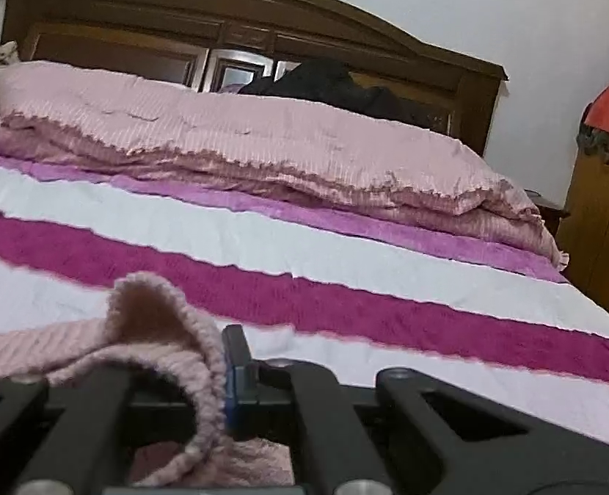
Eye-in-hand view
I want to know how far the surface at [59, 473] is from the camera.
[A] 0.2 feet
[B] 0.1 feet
[A] 0.2 feet
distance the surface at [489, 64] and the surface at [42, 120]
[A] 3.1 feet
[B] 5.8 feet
[B] 5.8 feet
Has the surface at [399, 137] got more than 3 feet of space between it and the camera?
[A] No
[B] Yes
[B] Yes
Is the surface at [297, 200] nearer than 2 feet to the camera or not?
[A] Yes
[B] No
[B] No
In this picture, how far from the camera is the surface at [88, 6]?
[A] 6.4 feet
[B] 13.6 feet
[A] 6.4 feet
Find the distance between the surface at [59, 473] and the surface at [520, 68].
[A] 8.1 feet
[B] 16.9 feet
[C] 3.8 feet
[A] 8.1 feet
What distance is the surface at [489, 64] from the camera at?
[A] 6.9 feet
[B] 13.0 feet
[A] 6.9 feet
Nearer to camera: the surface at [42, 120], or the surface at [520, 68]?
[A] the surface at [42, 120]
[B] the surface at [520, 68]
[A] the surface at [42, 120]
